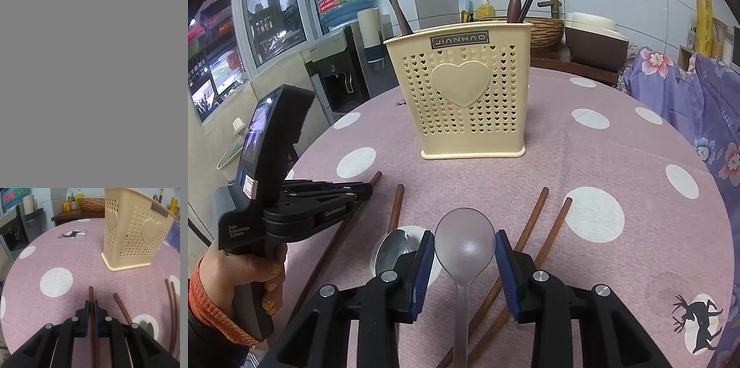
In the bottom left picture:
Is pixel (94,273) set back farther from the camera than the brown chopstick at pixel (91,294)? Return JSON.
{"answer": true}
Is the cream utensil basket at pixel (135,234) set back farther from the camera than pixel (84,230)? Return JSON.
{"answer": false}
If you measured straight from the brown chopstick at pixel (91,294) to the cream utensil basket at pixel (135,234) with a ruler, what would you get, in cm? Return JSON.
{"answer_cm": 12.0}
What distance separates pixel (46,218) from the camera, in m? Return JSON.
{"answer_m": 0.584}
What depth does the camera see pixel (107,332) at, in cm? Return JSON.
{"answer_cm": 6.3}
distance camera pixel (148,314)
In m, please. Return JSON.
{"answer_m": 0.114}
